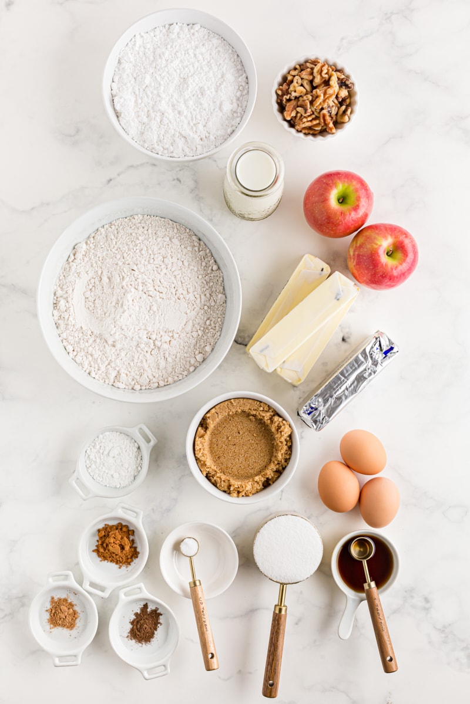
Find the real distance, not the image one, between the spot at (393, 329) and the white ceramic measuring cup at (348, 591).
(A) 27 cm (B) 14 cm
(A) 27 cm
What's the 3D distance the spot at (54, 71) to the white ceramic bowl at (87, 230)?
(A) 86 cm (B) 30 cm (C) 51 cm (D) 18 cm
(D) 18 cm
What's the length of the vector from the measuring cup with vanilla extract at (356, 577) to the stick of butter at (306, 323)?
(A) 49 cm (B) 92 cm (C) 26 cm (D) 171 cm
(C) 26 cm
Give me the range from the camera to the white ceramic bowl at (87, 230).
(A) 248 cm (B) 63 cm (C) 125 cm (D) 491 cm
(B) 63 cm
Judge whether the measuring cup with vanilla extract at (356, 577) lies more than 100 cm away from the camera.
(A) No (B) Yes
(A) No
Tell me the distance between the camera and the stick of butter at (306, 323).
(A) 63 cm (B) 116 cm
(A) 63 cm
